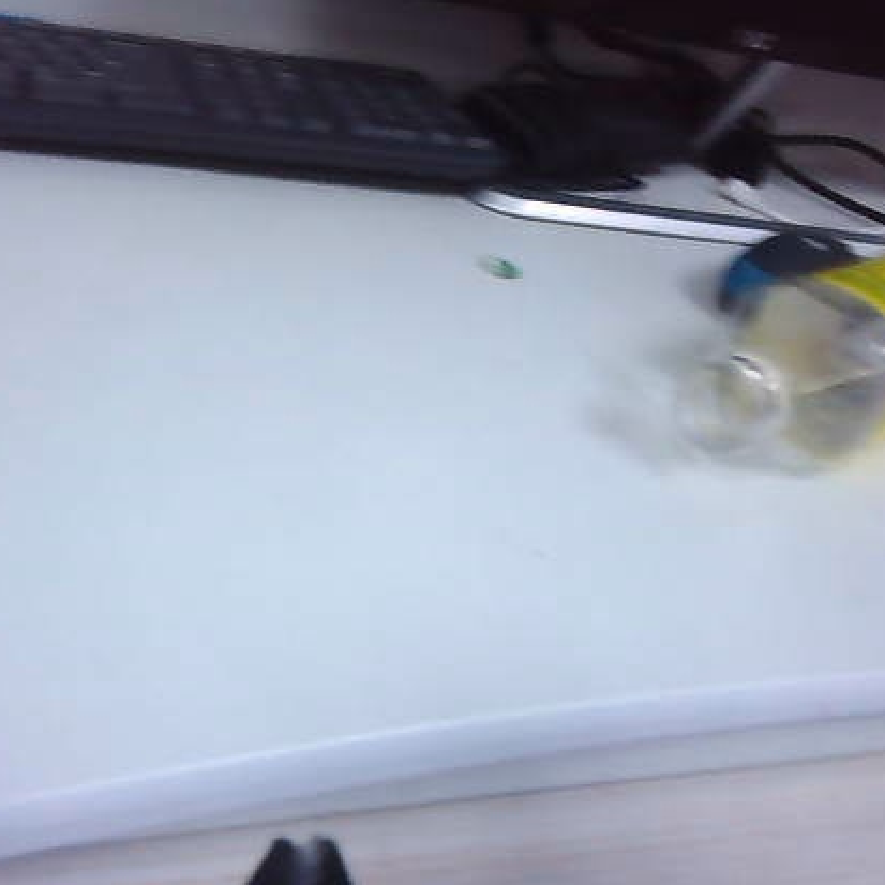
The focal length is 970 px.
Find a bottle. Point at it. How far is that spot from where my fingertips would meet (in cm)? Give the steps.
Where the fingertips would meet: pixel (309, 868), depth ≈ 9.5 cm
Bottle: pixel (845, 352), depth ≈ 32.5 cm
Ahead = object depth - fingertip depth = 32.5 - 9.5 = 23.0 cm
Right of the fingertips ≈ 15.6 cm
Down from the fingertips ≈ -8.0 cm
Straight-line distance = √(ahead² + right² + down²) = √(23.0² + 15.6² + (-8.0)²) = 28.9 cm
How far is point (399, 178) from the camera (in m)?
0.480
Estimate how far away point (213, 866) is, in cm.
24.0
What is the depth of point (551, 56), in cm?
58.8
